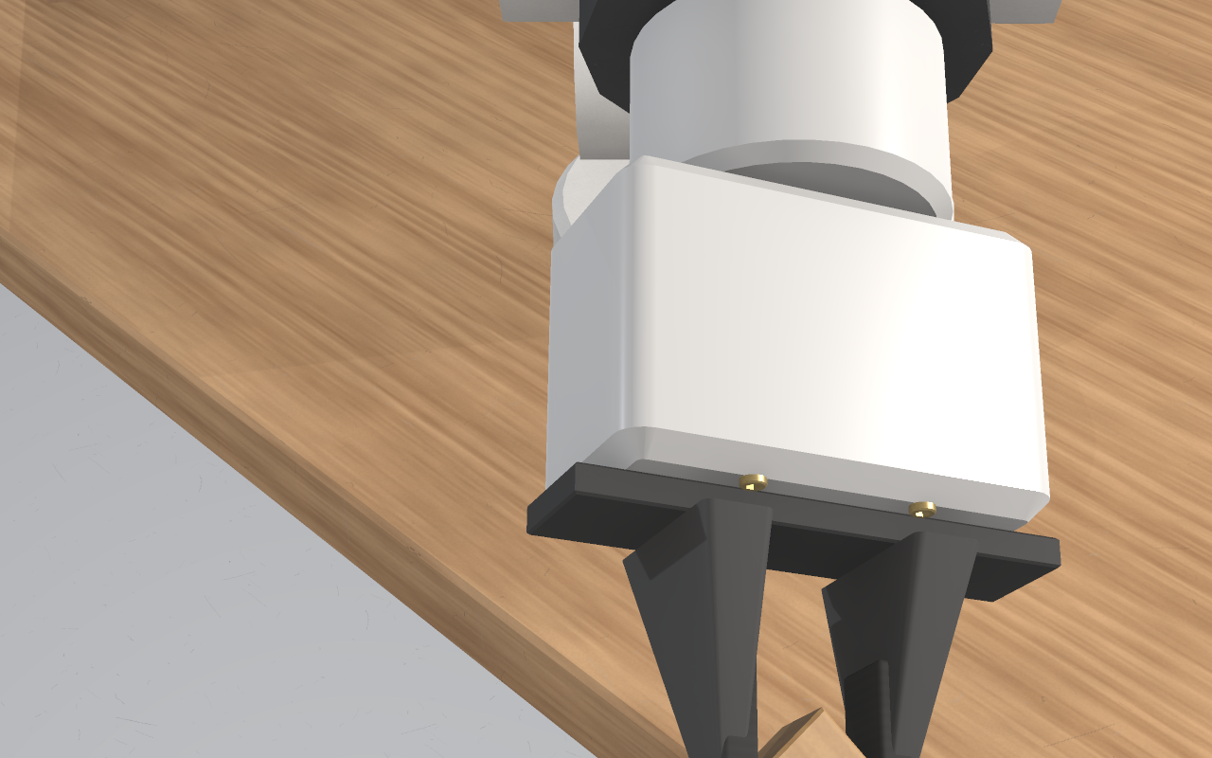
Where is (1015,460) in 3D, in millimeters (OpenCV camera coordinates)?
(75, 15, 398)

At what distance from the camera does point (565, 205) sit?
2.516 feet

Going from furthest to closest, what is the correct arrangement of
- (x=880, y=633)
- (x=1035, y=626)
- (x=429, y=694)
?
(x=429, y=694)
(x=1035, y=626)
(x=880, y=633)

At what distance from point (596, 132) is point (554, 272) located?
0.962 ft

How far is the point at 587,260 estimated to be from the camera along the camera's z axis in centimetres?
40.1

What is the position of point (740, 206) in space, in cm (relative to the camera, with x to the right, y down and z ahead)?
(2.5, -3.2, 39.5)

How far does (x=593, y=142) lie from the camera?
71.4 centimetres

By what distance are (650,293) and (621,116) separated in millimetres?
326

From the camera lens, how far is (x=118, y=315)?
77.7 centimetres

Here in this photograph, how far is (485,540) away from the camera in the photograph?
0.671 m

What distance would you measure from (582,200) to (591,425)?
1.283 ft

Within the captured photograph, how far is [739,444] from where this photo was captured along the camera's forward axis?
377 millimetres

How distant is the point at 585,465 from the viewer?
37.4 centimetres

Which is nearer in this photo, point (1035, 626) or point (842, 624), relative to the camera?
point (842, 624)

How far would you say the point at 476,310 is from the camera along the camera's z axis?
30.56 inches

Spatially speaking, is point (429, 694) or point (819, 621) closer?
point (819, 621)

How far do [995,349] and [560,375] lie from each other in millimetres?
82

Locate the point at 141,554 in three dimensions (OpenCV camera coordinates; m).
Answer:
(-0.402, 0.152, 1.874)

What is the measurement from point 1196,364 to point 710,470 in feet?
1.341

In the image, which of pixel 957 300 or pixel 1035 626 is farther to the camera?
pixel 1035 626

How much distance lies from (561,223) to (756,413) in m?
0.389

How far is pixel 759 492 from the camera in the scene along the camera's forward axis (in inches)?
15.19

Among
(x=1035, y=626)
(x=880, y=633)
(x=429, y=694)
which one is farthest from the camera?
(x=429, y=694)
